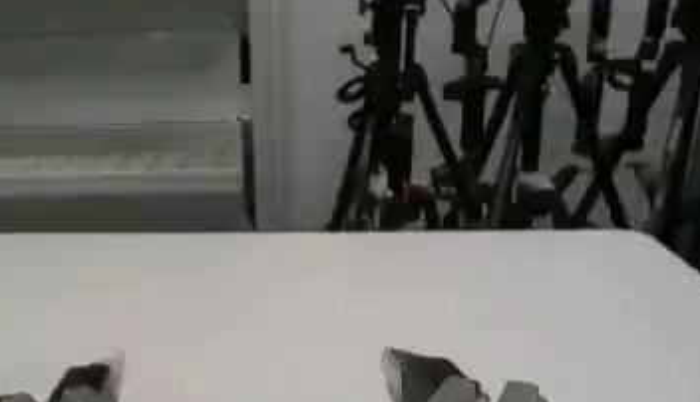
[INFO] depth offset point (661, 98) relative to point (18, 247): 894mm
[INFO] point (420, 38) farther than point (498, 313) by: 1025mm
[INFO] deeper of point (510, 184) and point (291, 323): point (510, 184)
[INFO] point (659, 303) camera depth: 546mm
